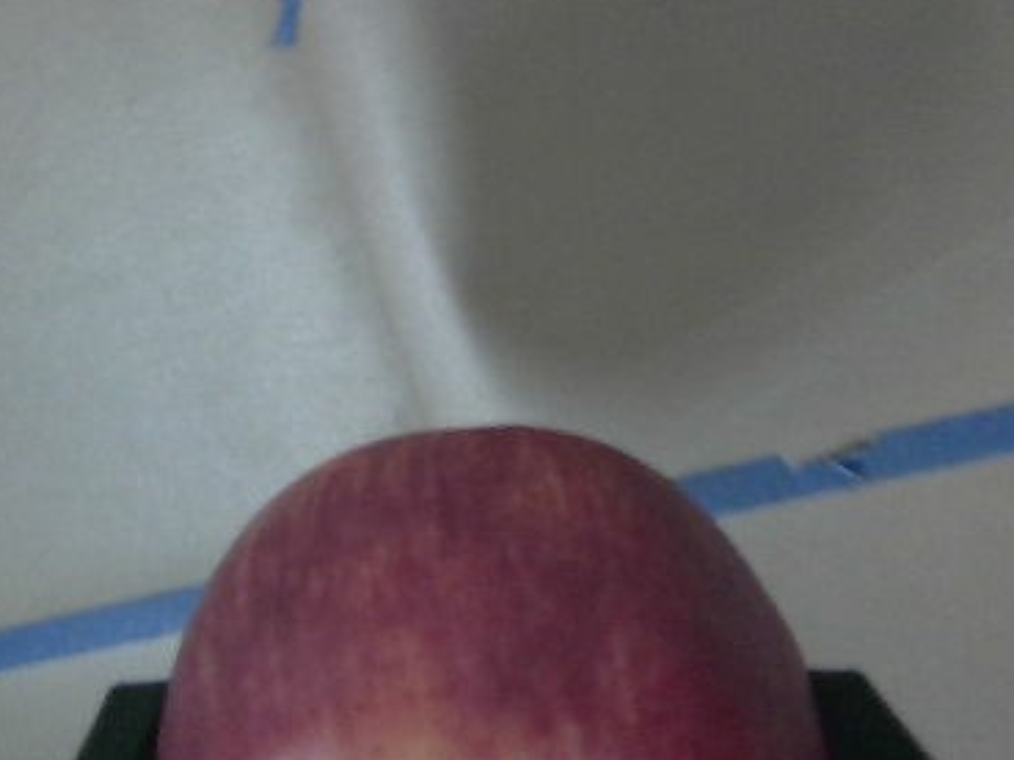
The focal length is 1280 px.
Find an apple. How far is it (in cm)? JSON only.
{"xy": [486, 692], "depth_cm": 12.6}
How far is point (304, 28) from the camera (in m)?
0.207
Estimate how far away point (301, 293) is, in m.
0.224
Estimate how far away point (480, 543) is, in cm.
14.0
